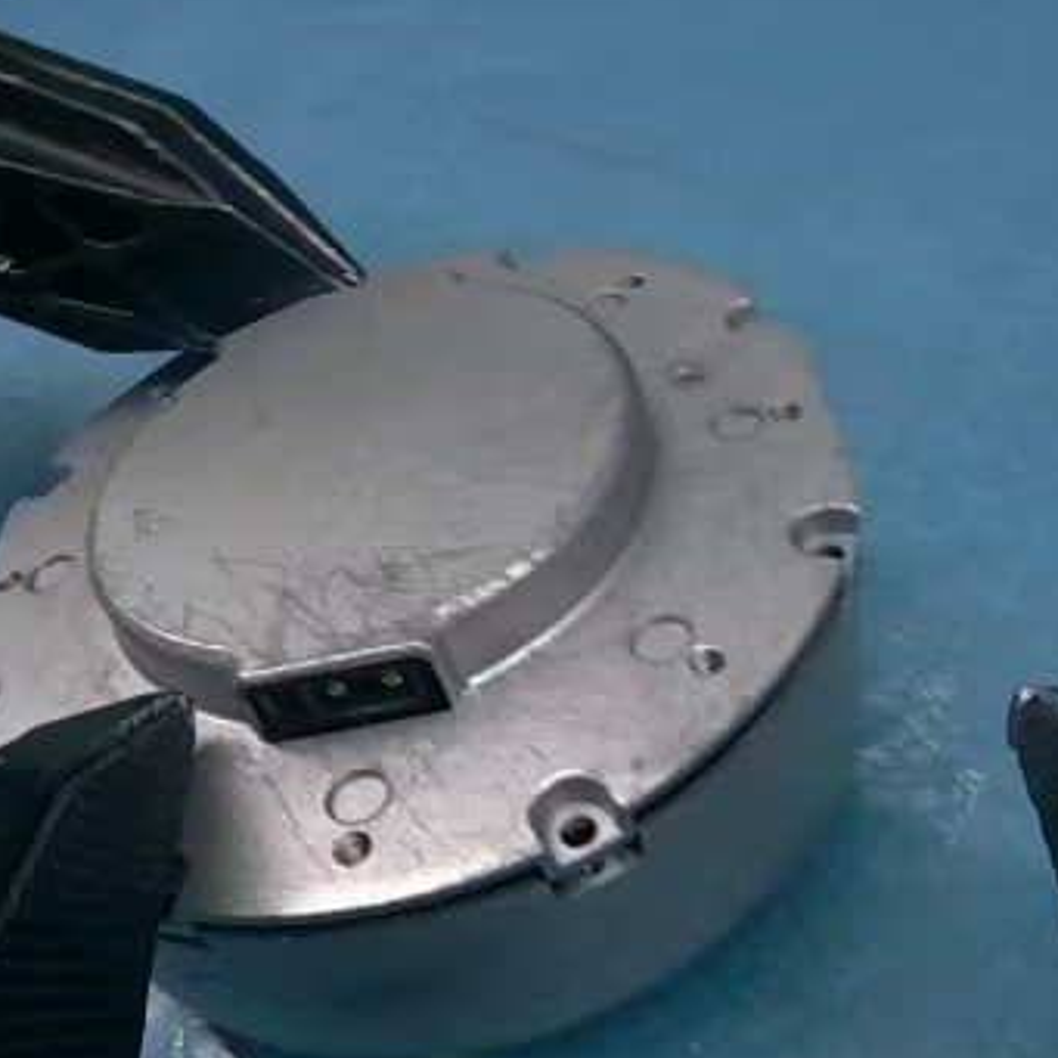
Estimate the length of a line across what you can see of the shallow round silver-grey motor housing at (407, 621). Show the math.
Physical size ~ 8.1 cm
Edges: (292, 307), (557, 1029)
Size in the image = sqrt((557 - 292)**2 + (1029 - 307)**2) = 769 px
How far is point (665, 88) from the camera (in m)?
0.249
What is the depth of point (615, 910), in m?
0.105
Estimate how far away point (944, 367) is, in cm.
18.1
